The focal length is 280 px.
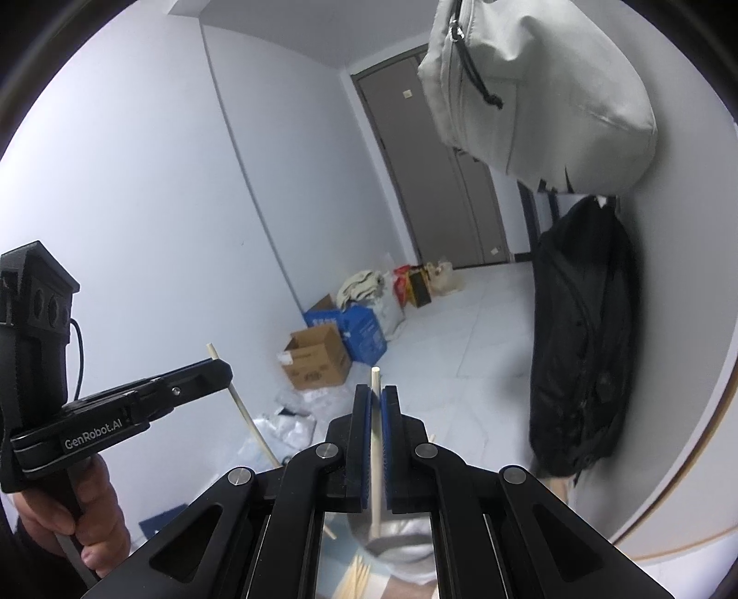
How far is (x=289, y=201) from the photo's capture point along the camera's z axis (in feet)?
4.706

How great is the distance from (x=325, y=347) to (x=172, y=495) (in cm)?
92.7

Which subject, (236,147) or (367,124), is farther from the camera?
(367,124)

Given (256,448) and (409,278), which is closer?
(256,448)

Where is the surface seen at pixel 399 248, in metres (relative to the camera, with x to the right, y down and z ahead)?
(0.200, -0.647, 2.506)

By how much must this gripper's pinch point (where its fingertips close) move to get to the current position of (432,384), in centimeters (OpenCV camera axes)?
(24.8, 25.3, 111.3)

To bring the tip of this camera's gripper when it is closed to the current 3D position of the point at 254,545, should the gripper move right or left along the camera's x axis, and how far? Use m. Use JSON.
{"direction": "left", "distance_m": 0.033}

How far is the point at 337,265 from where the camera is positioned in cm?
177.5

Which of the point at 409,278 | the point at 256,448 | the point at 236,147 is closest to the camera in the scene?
the point at 256,448

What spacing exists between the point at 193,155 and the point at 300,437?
1.350 metres

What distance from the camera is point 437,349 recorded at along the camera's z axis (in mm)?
1472

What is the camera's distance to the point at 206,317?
1011mm

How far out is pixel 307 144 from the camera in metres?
1.556

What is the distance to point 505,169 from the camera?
0.242m

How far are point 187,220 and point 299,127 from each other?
1.040 m

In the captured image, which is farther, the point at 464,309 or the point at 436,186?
the point at 436,186

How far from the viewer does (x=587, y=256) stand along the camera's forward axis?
26.0cm

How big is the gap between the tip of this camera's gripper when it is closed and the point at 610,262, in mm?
305

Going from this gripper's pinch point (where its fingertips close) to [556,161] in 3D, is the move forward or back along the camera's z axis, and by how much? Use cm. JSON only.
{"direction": "forward", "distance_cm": 6.5}

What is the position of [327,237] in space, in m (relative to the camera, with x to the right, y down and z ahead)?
(-0.309, -0.515, 1.699)

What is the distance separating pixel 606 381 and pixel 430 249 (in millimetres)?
2408

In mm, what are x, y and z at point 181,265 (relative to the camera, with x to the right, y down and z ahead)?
(-776, -217, 917)

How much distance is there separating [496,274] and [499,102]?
2.113m

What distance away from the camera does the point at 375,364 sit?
5.044 ft

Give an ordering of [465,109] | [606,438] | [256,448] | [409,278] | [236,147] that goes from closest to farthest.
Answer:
[465,109] < [606,438] < [256,448] < [236,147] < [409,278]

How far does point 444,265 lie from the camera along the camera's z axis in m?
2.043

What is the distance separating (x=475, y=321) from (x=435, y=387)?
575 millimetres
